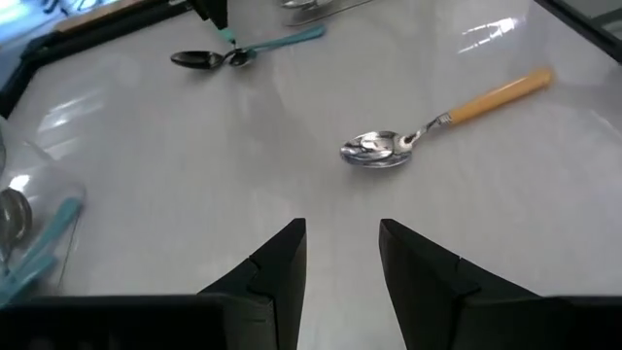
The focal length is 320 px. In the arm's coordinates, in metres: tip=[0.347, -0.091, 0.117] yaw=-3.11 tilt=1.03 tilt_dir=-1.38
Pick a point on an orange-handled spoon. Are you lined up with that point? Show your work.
Orange-handled spoon: pixel (442, 120)
Where the gripper would land if lowered straight down: (380, 319)
Error right in the image ≈ 0.074 m
Error up in the image ≈ 0.148 m
Image right, in the arm's axes = (cos(yaw), sin(yaw)) = (cos(-3.11), sin(-3.11)) = (-1.000, -0.032)
Image up, in the arm's axes = (-sin(yaw), cos(yaw)) = (0.032, -1.000)
Move = error right × image right + error up × image up = 0.074 × (-1.000, -0.032) + 0.148 × (0.032, -1.000) = (-0.069, -0.150) m
New position = tip + move = (0.347, -0.091) + (-0.069, -0.150) = (0.278, -0.241) m
Length of the move = √((-0.069)² + (-0.150)²) = 0.165 m
Lined up (within 0.02 m)? 0.165 ≥ 0.02, so no
